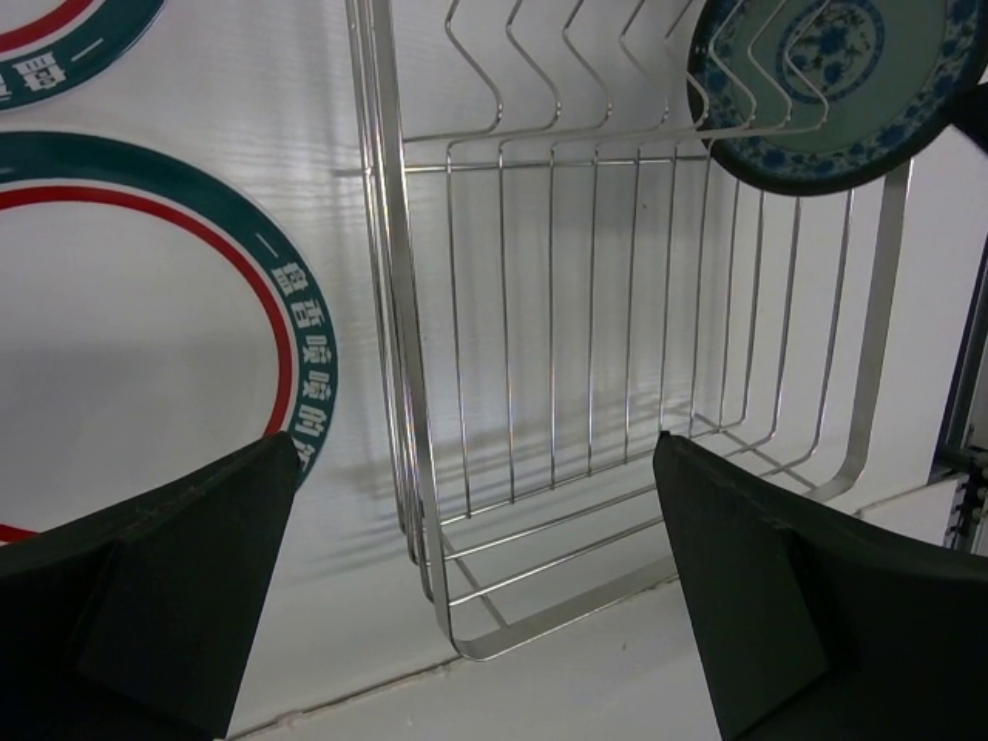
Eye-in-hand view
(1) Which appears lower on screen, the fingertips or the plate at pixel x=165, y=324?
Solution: The fingertips
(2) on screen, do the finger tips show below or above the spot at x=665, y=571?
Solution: Above
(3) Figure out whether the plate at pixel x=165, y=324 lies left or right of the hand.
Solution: left
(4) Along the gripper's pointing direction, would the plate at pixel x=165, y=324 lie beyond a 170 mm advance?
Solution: No
